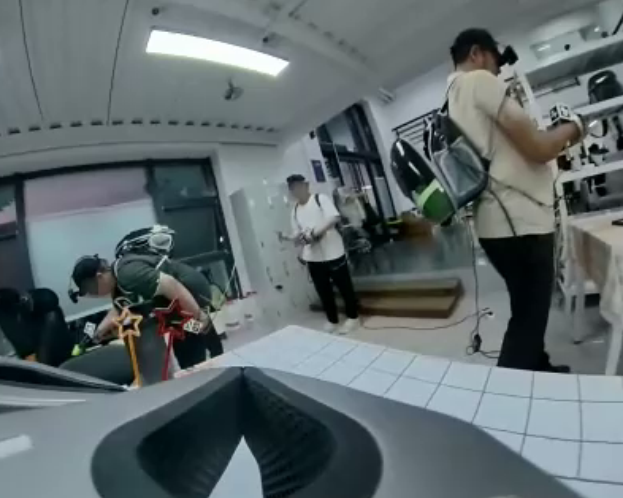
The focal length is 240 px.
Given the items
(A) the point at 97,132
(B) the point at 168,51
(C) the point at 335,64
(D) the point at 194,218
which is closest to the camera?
(B) the point at 168,51

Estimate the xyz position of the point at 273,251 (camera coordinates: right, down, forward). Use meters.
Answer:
(-0.485, 0.033, 3.085)

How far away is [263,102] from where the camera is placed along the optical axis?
2888 millimetres

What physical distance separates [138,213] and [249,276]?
1743 millimetres

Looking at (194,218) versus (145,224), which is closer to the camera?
(145,224)

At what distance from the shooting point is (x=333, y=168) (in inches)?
213.21

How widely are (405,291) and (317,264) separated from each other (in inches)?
45.18

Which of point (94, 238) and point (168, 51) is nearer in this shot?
point (168, 51)

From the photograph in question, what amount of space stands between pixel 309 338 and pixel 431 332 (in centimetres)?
188.6

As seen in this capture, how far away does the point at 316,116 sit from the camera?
11.058 ft

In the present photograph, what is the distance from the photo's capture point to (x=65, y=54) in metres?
0.898

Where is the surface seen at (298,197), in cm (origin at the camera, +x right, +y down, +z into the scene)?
(-11.6, -51.3, 239.1)

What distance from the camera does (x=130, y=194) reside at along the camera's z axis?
2.483m

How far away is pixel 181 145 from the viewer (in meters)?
2.686

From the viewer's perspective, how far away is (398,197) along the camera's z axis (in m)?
7.122

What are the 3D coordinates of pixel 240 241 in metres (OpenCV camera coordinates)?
(-0.973, -0.098, 3.203)

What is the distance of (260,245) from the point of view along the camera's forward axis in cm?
295.8

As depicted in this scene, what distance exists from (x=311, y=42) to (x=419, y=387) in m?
2.553

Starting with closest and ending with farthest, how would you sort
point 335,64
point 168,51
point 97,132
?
point 168,51, point 97,132, point 335,64

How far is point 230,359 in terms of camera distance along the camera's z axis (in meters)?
0.575

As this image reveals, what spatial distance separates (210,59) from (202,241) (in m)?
2.329

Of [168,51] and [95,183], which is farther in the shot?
[95,183]

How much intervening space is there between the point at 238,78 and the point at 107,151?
178.7cm
